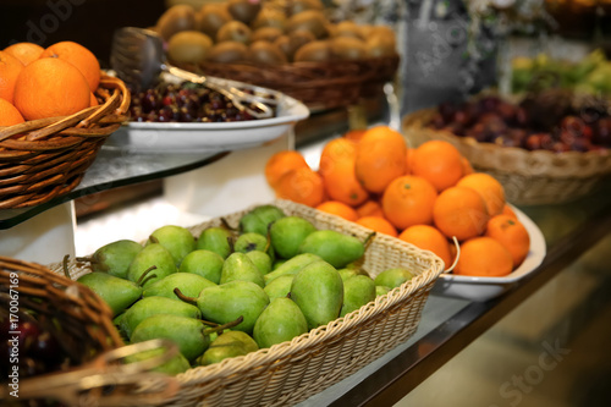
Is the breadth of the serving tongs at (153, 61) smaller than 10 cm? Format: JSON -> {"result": true}
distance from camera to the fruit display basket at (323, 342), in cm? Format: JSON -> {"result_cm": 92.3}
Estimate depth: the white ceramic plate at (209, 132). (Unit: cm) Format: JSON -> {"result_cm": 116.5}
